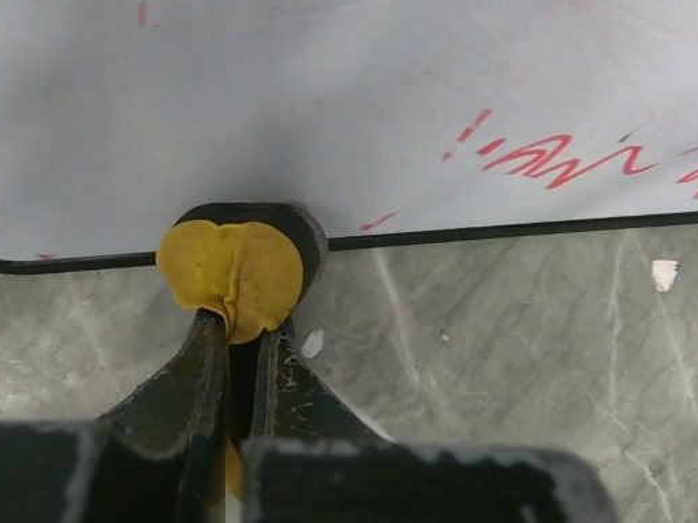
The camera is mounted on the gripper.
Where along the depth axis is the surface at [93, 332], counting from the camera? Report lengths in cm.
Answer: 14.9
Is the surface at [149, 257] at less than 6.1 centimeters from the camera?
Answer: No
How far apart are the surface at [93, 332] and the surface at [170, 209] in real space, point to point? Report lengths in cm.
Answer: 4.3
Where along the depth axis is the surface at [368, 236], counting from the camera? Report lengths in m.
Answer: 0.161
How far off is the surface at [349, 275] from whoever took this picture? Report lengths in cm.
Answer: 16.3
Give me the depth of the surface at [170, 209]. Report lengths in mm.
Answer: 133
